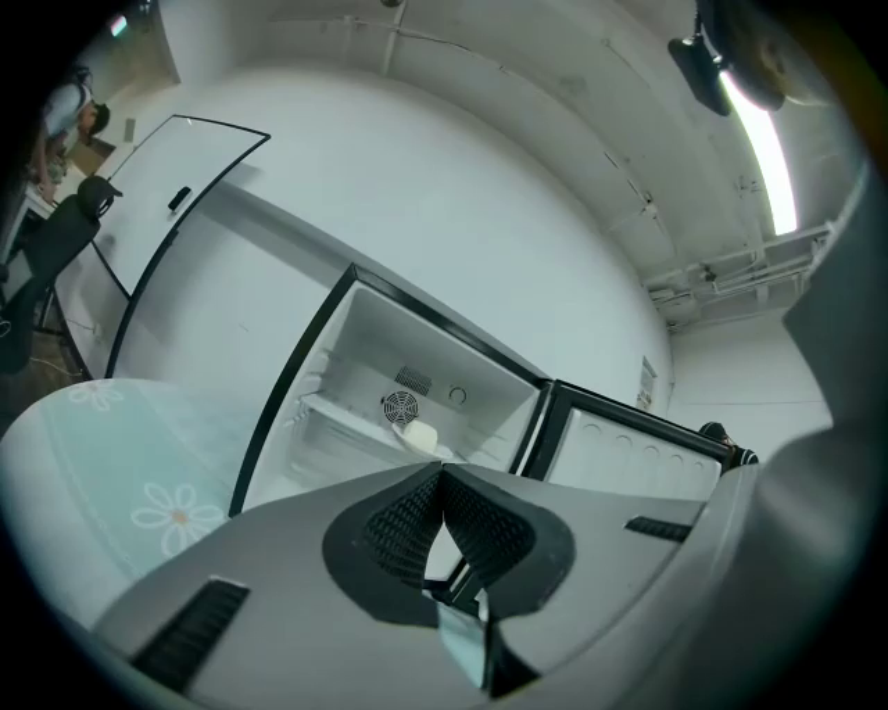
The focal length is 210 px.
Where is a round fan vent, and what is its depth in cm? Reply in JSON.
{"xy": [398, 408], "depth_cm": 47.1}
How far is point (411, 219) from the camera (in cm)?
81.5
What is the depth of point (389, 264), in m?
0.769
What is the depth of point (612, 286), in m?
1.322
